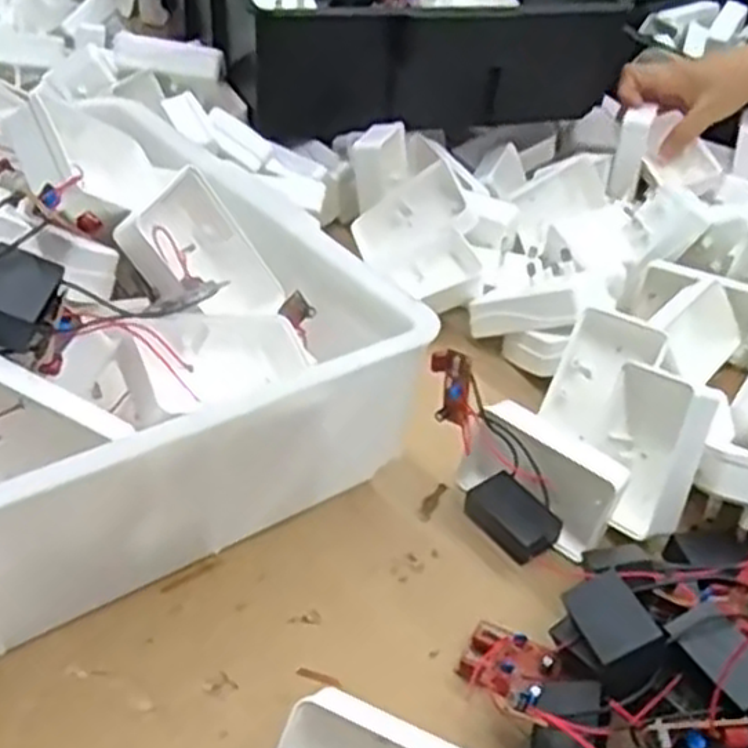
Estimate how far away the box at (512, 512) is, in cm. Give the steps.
Opposite edges: (478, 484), (549, 550)
True size: about 5.4 cm
Size in pixels = sqrt((549 - 478)^2 + (550 - 484)^2) = 97 px
Focal length: about 920 px
Depth = focal length * true size / size in pixels = 920 * 5.4 / 97 = 51.2 cm
